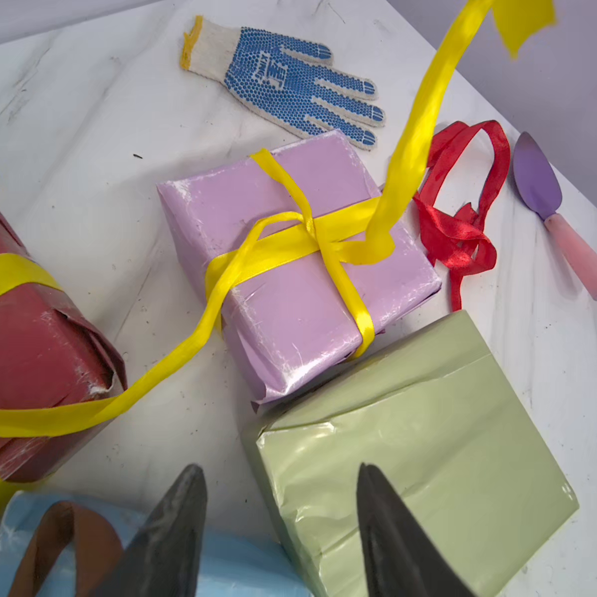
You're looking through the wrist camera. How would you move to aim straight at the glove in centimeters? 1.4 cm to the left, 12.7 cm up.
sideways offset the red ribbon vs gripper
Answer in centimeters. 17.3 cm to the right.
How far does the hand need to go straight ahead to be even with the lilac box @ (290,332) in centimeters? About 9.2 cm.
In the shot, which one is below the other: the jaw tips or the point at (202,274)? The jaw tips.
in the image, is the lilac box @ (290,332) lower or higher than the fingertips Higher.
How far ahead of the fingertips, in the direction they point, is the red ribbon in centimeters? About 26.7 cm.
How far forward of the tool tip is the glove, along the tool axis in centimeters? About 36.1 cm.
